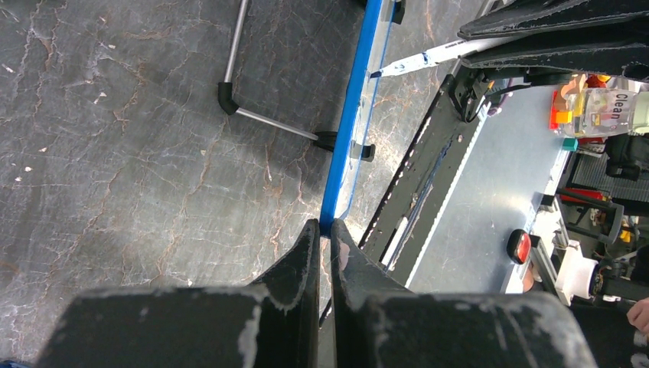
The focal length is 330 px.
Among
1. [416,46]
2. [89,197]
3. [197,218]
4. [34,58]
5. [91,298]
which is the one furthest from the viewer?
[416,46]

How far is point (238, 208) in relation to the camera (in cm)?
28.6

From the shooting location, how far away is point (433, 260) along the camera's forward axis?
50.8cm

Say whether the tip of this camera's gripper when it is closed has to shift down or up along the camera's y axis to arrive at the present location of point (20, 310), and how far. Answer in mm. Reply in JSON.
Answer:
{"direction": "down", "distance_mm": 58}

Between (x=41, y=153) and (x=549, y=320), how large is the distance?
256 mm

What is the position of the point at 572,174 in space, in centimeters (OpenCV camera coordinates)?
(321.1, -14.4, 432.8)

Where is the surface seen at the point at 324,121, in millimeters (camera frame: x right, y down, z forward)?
(-5, -63, 330)

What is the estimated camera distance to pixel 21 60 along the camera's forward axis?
0.607 ft

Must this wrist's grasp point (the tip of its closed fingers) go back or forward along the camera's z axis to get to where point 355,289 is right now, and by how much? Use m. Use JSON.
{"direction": "back", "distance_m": 0.074}

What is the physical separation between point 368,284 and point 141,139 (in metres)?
0.214

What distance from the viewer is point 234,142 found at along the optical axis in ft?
0.899

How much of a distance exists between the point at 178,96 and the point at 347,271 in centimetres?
21.1

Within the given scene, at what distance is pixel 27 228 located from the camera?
0.198 meters

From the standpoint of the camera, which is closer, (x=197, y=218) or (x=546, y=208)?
(x=197, y=218)

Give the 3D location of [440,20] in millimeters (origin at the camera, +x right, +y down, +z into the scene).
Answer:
(147, -218, 435)

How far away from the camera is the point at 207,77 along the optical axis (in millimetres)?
252

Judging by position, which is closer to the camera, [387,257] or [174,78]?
[174,78]

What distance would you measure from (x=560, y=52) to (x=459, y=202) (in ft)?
1.303

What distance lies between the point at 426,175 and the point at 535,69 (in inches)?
8.07

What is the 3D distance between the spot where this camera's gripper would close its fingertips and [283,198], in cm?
17.1

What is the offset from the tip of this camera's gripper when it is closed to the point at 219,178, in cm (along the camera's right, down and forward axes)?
(-8.8, -2.4, 12.1)

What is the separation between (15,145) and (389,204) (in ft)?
1.146

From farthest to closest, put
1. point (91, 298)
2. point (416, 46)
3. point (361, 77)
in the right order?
point (416, 46) → point (361, 77) → point (91, 298)

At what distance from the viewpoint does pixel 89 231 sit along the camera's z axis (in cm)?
21.7

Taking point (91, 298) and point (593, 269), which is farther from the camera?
point (593, 269)

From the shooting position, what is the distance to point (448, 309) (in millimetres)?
34

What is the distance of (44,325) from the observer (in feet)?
0.686
